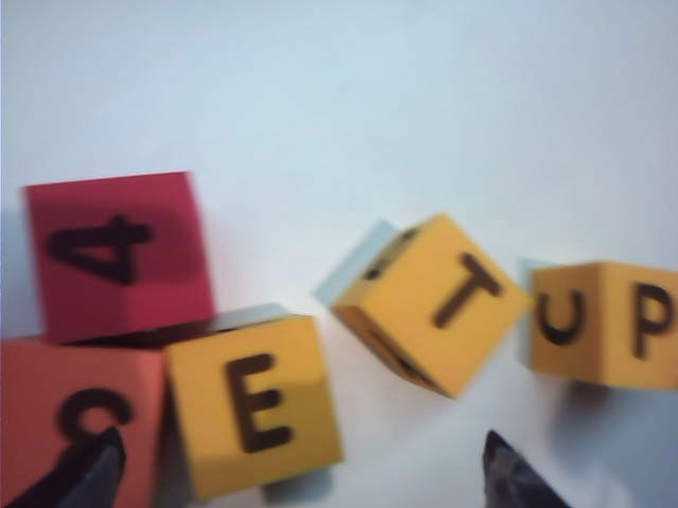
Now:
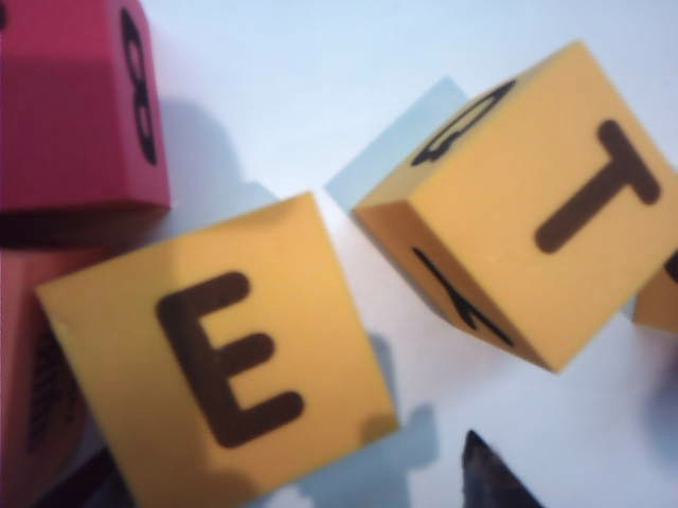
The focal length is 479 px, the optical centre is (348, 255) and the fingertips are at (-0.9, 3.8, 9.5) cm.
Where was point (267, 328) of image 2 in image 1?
[277, 387]
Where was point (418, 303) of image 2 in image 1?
[378, 365]
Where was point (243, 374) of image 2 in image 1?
[260, 411]
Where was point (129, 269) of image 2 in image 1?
[209, 349]
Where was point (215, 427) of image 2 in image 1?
[242, 439]
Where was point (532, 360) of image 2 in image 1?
[442, 393]
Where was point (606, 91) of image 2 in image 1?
[462, 238]
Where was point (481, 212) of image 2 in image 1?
[400, 309]
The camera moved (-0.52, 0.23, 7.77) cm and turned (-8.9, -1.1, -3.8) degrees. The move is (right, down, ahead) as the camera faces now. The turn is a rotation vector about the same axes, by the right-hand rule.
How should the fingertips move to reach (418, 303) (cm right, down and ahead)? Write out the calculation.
In image 1: (378, 365)
Lens distortion: small
Without the rotation = (378, 365) rotated by (8.9, 1.1, 3.8) degrees = (382, 291)
Shift in x = 382 - 418 = -36 px
Pixels from centre = 382 - 348 = 34 px
Depth = (focal length * move right - pixels from centre * move ahead) / shift = (479 * (-0.52) - 34 * 7.77) / (-36) = (-249.08 - 264.18) / (-36) = -513.26 / (-36) = 14.3 cm
Right of the camera = (x - centre x) * depth / focal length = (418 - 348) * 14.3 / 479 = 2.1 cm
Down from the camera = (y - centre y) * depth / focal length = (303 - 255) * 14.3 / 479 = 1.4 cm
Offset = (right, down, depth) - fingertips = (2.1, 1.4, 14.3) - (-0.9, 3.8, 9.5) = (3.0, -2.4, 4.8) cm
Is that point where the fingertips would close? no
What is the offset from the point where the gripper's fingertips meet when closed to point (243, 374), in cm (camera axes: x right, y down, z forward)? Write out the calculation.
In image 1: (260, 411)
Lens distortion: small
Without the rotation = (260, 411) rotated by (8.9, 1.1, 3.8) degrees = (265, 326)
Shift in y = 326 - 374 = -48 px
Pixels from centre = 326 - 255 = 71 px
Depth = (focal length * move down - pixels from centre * move ahead) / shift = (479 * 0.23 - 71 * 7.77) / (-48) = (110.17 - 551.67) / (-48) = -441.5 / (-48) = 9.2 cm
Right of the camera = (x - centre x) * depth / focal length = (243 - 348) * 9.2 / 479 = -2.0 cm
Down from the camera = (y - centre y) * depth / focal length = (374 - 255) * 9.2 / 479 = 2.3 cm
Offset = (right, down, depth) - fingertips = (-2.0, 2.3, 9.2) - (-0.9, 3.8, 9.5) = (-1.1, -1.5, -0.3) cm
Is that point where the fingertips would close? maybe
